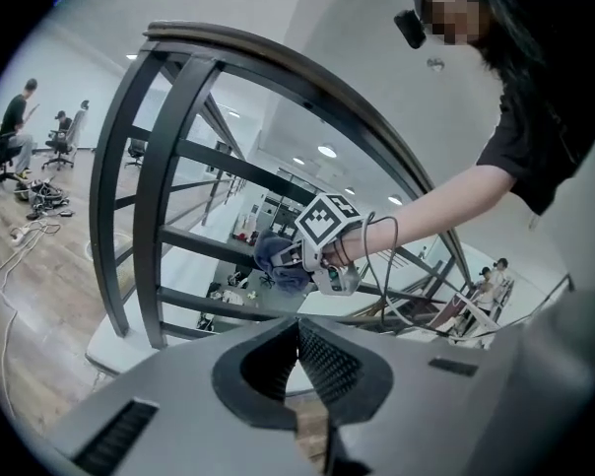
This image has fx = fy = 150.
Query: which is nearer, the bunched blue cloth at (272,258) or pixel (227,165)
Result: Pixel (227,165)
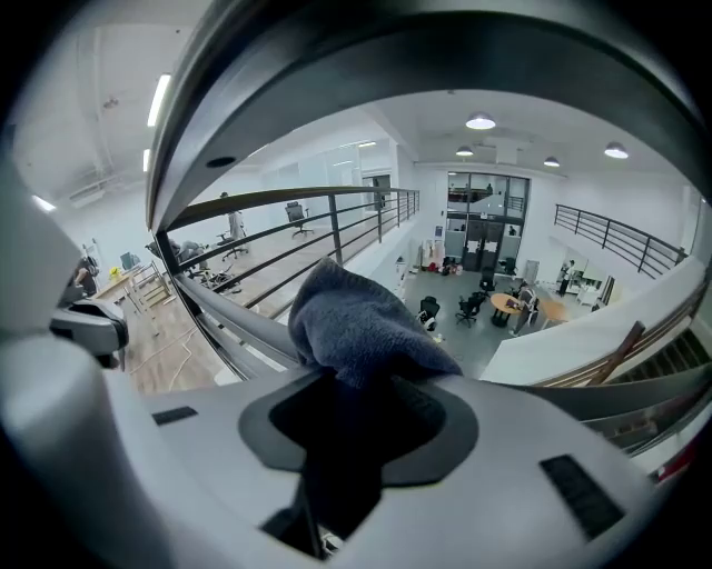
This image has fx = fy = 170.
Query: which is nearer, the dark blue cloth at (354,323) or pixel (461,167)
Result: The dark blue cloth at (354,323)
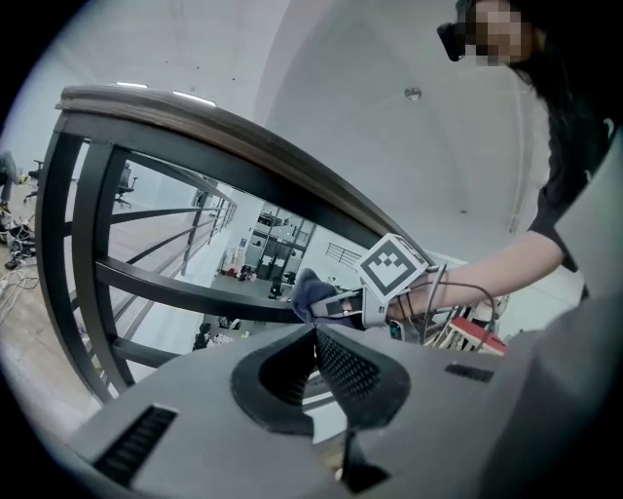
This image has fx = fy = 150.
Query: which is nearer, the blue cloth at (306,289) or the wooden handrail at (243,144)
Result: The wooden handrail
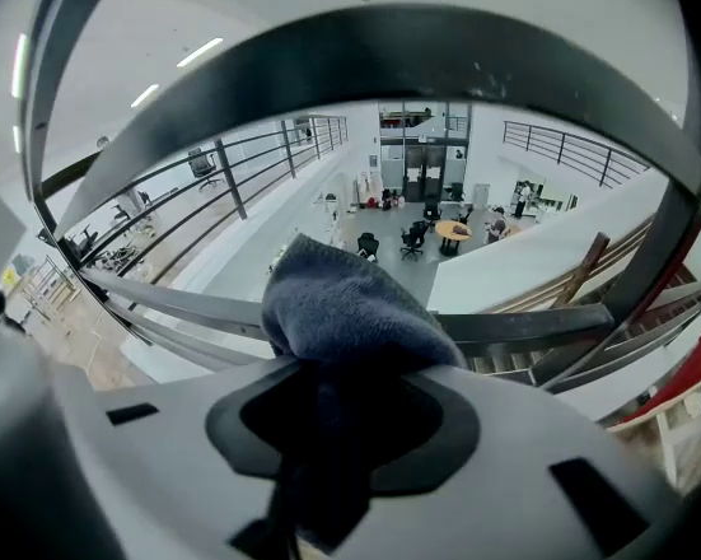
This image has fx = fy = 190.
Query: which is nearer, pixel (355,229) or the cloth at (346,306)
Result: The cloth at (346,306)
